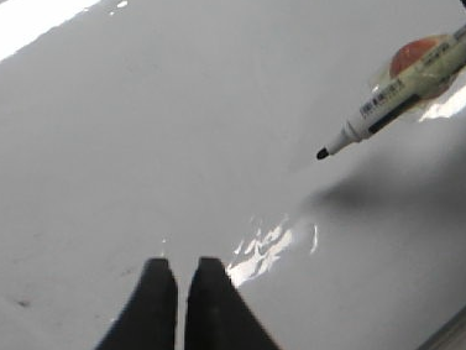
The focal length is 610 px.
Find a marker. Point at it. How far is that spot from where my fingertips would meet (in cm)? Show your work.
Where the fingertips would meet: pixel (180, 302), depth: about 11.6 cm
Marker: pixel (424, 78), depth: about 25.7 cm
Forward = object depth - fingertip depth = 25.7 - 11.6 = 14.1 cm
Right of the fingertips: about 10.2 cm
Down from the fingertips: about -5.4 cm
Straight-line distance = sqrt(forward^2 + right^2 + down^2) = sqrt(14.1^2 + 10.2^2 + (-5.4)^2) = 18.2 cm
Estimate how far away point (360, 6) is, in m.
0.363
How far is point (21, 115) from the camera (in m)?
0.308
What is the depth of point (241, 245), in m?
0.308
